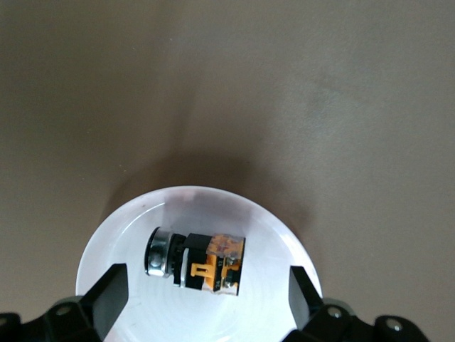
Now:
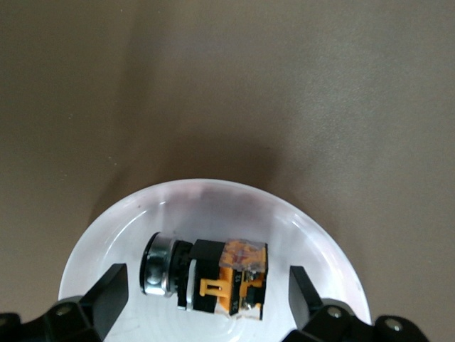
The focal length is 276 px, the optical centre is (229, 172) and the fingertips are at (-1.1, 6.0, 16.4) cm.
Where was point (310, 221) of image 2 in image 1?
[278, 221]
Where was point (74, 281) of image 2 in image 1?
[89, 265]
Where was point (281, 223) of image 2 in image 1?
[256, 222]
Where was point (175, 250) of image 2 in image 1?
[173, 241]
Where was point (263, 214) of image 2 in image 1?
[243, 215]
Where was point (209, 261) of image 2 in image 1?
[198, 250]
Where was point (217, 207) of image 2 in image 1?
[206, 208]
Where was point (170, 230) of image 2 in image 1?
[169, 225]
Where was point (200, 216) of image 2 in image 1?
[192, 214]
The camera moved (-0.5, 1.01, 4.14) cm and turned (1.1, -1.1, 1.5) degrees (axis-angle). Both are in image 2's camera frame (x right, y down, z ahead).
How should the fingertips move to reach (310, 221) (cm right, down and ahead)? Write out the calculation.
In image 1: (278, 221)
Lens distortion: small
Corrected for the turn = (278, 221) rotated by (-1.1, 1.1, -1.5) degrees = (285, 225)
Parallax in x = 285 - 310 = -25 px
Pixels from centre = 285 - 229 = 56 px
Depth = (focal length · move right - pixels from centre · move ahead) / parallax = (276 · (-0.5) - 56 · 4.14) / (-25) = (-138 - 231.84) / (-25) = -369.84 / (-25) = 14.8 cm
Right of the camera = (x - centre x) · depth / focal length = (310 - 229) · 14.8 / 276 = 4.3 cm
Down from the camera = (y - centre y) · depth / focal length = (221 - 172) · 14.8 / 276 = 2.6 cm
From the fingertips = (right, down, depth) - fingertips = (4.3, 2.6, 14.8) - (-1.1, 6.0, 16.4) = (5.4, -3.4, -1.6) cm
If I closed now, would that point be between the fingertips? no
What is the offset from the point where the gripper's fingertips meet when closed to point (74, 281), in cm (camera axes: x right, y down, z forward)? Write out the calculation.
In image 1: (89, 265)
Lens distortion: small
Corrected for the turn = (89, 265) rotated by (-1.1, 1.1, -1.5) degrees = (97, 274)
Parallax in x = 97 - 74 = 23 px
Pixels from centre = 97 - 229 = -132 px
Depth = (focal length · move right - pixels from centre · move ahead) / parallax = (276 · (-0.5) - (-132) · 4.14) / 23 = (-138 - (-546.48)) / 23 = 408.48 / 23 = 17.8 cm
Right of the camera ≈ -10.2 cm
Down from the camera ≈ 7.1 cm
From the fingertips = (right, down, depth) - fingertips = (-10.2, 7.1, 17.8) - (-1.1, 6.0, 16.4) = (-9.1, 1.1, 1.4) cm
If I closed now, would that point be between the fingertips? no
